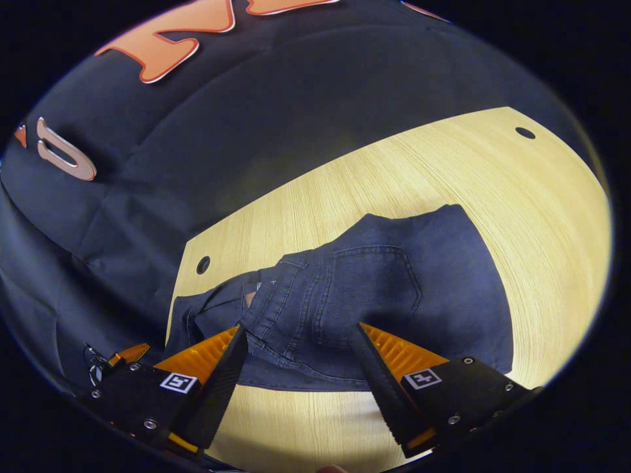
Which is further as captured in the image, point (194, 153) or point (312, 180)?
point (312, 180)

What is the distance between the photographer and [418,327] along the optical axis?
0.177 meters

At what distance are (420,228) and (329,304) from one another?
144mm

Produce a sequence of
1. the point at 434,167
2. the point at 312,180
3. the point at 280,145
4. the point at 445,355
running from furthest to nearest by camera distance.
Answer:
1. the point at 312,180
2. the point at 280,145
3. the point at 434,167
4. the point at 445,355

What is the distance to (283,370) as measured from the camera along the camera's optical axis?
19.7 cm

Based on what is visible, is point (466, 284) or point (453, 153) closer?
point (466, 284)

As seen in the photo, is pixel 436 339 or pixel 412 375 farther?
pixel 436 339

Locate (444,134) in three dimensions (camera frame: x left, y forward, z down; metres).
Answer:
(-0.288, 0.346, -0.253)

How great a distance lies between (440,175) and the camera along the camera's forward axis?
311mm

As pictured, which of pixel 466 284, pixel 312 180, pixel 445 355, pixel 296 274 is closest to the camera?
pixel 445 355

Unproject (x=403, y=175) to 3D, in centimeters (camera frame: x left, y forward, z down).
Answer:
(-16.6, 35.1, -12.9)

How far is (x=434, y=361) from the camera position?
7.8 centimetres

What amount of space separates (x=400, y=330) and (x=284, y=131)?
40.5 cm

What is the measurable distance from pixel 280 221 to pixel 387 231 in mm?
271

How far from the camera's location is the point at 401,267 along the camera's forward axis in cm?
19.6

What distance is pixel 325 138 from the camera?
0.393 meters

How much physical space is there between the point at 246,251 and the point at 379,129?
1.382ft

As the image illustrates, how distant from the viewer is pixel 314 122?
350mm

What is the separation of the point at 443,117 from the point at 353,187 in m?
0.328

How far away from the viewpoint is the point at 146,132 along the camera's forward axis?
0.254 meters

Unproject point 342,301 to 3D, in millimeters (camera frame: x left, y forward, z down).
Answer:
(-29, 202, 74)

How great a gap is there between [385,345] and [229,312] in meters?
0.251

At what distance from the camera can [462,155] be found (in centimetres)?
30.3
